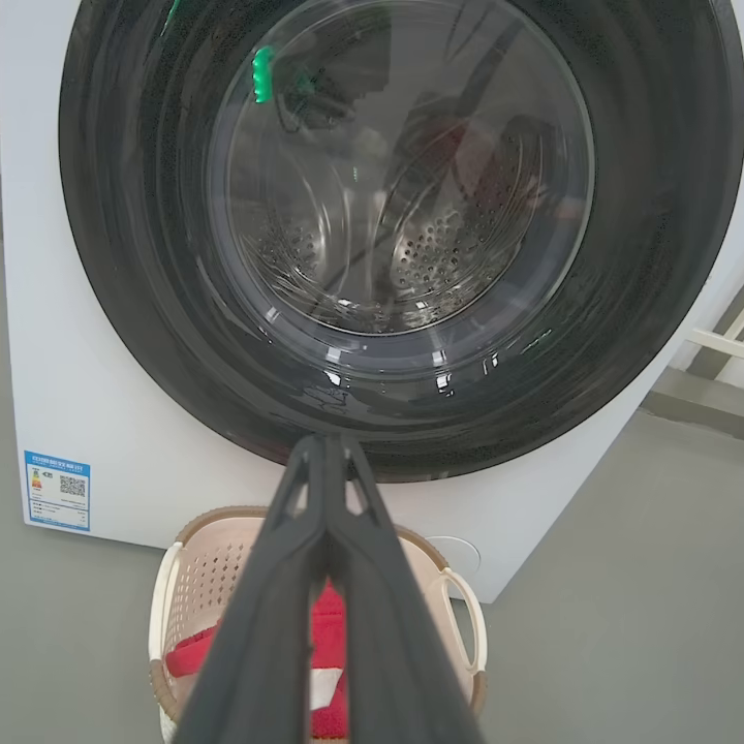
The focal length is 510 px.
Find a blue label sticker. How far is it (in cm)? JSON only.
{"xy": [55, 476], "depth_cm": 48.5}
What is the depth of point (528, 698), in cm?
51.7
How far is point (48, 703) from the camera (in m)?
0.382
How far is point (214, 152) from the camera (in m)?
0.346
